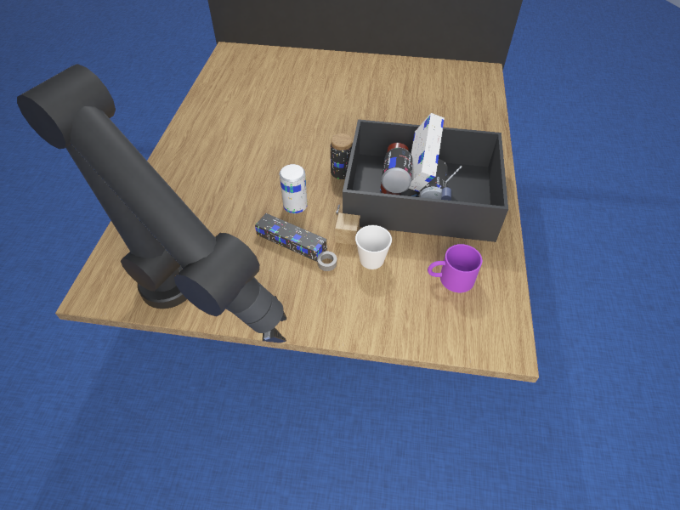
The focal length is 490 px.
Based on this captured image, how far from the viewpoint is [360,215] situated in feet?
4.14

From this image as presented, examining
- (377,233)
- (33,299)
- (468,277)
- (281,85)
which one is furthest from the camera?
(33,299)

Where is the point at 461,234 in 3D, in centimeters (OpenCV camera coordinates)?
(31.1, -5.3, 126.0)

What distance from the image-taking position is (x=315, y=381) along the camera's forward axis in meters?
1.72

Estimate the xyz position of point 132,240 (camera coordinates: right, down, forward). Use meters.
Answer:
(-0.420, -0.030, 0.992)

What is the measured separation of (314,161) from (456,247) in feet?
1.75

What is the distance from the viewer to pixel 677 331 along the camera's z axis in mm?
1852

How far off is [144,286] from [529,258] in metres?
1.57

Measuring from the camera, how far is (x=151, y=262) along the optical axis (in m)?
1.03

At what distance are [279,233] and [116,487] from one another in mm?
971

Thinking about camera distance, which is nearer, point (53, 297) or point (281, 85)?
point (281, 85)

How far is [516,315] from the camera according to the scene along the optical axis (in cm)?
112.3

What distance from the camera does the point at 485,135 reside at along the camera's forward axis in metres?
1.36

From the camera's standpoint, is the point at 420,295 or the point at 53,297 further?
the point at 53,297

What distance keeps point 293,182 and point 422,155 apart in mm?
331

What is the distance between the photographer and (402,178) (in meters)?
1.21

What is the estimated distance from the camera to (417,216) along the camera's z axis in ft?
4.05
